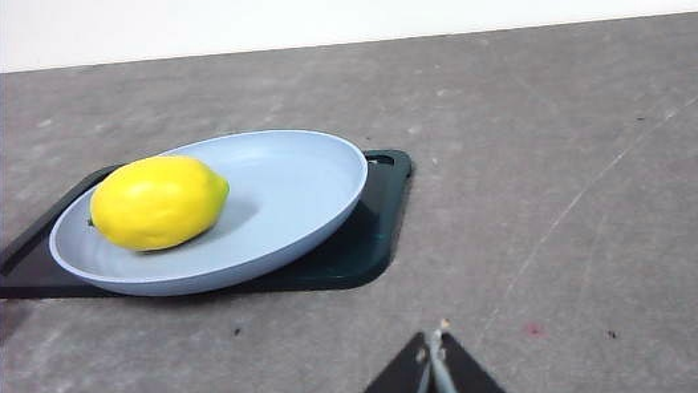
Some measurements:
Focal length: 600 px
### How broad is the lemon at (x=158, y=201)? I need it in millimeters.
Roughly 55 millimeters.

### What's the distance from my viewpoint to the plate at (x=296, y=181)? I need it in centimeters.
Roughly 43.6 centimeters.

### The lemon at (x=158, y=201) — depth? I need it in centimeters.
Roughly 35.5 centimeters.

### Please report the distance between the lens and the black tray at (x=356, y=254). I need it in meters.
Roughly 0.363 meters.

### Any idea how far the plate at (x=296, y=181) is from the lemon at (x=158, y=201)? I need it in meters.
Roughly 0.104 meters.

